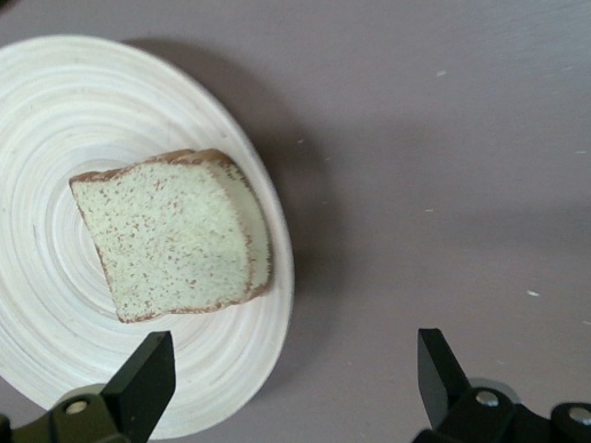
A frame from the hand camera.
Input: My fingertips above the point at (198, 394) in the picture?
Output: Yep.
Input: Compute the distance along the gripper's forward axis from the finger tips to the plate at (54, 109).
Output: That'd be 0.156 m.
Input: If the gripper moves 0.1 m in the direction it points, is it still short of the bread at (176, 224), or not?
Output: yep
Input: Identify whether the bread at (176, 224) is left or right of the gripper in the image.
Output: My answer: left.
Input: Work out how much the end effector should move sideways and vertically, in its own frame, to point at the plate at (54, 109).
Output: It's 0.177 m left and 0.092 m up in the gripper's frame.
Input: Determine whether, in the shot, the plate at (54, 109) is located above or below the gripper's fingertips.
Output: The plate at (54, 109) appears above the gripper's fingertips in the shot.
